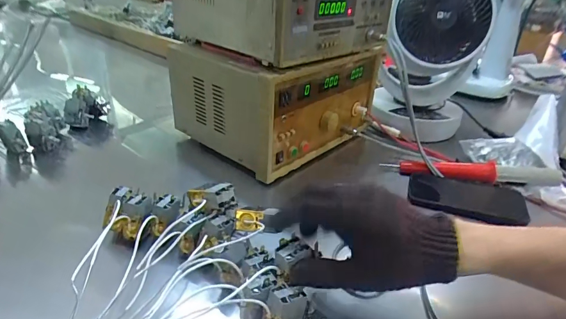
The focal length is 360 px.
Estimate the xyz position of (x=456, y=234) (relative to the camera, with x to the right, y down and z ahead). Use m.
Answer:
(0.159, 0.068, 0.332)

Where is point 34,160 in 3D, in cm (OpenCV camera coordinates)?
(-42.7, 0.2, 62.5)

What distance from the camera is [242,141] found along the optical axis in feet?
1.868

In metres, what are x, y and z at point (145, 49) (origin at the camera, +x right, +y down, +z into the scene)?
(-0.458, -0.367, 1.214)

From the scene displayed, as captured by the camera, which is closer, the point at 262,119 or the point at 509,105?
the point at 262,119

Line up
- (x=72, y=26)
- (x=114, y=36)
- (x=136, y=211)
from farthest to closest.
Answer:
(x=72, y=26)
(x=114, y=36)
(x=136, y=211)

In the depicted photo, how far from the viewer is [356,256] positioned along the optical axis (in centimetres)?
33.5

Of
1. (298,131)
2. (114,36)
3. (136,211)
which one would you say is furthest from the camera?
(114,36)

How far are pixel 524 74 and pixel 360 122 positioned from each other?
0.722 meters

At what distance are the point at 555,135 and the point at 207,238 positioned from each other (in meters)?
0.659

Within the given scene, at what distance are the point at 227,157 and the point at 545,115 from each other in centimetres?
59.5

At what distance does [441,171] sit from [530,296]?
0.250 meters

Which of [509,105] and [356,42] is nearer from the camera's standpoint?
[356,42]

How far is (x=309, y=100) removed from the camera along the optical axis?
598 millimetres

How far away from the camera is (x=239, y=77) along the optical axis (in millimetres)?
522

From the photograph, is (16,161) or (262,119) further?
(16,161)

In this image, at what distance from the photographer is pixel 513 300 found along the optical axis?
40.8 centimetres

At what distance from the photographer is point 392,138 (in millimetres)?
741

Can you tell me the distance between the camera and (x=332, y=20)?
534 millimetres

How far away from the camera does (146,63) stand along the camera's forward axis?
4.061ft

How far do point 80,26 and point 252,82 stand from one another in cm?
131.5

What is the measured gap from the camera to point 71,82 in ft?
8.060

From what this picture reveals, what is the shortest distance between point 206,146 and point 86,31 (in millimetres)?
1185
